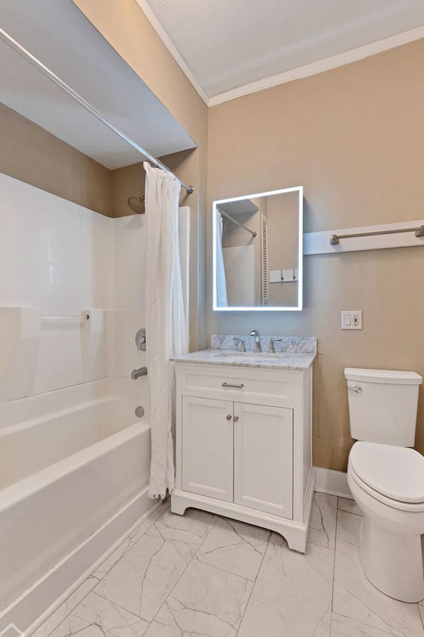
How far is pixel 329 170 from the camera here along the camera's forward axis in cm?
173

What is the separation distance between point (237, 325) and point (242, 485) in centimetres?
98

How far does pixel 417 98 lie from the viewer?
1.53 meters

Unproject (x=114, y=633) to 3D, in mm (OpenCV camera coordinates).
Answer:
(-335, 1087, 988)

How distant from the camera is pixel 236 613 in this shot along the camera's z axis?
3.46 ft

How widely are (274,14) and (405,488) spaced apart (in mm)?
2300

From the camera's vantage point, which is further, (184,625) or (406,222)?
(406,222)

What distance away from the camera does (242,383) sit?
145 cm

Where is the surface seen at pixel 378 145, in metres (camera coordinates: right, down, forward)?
(0.95, -0.98, 1.61)

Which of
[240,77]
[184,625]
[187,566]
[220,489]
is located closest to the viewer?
[184,625]

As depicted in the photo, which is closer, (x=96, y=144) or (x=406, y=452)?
(x=406, y=452)

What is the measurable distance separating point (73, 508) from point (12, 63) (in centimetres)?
207

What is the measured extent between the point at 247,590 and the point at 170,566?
0.34 meters

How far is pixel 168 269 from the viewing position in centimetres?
164

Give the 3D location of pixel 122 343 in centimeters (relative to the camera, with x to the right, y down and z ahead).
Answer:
(-71, 21, 229)

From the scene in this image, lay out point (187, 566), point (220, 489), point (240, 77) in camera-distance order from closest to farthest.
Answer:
point (187, 566), point (220, 489), point (240, 77)

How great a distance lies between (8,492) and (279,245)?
178 cm

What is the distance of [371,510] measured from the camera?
1.10 meters

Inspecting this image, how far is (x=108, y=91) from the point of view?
152 centimetres

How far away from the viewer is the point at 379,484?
1107 mm

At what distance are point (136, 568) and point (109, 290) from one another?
70.1 inches

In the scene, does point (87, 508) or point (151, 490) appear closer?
point (87, 508)

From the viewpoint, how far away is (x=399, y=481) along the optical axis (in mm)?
1120
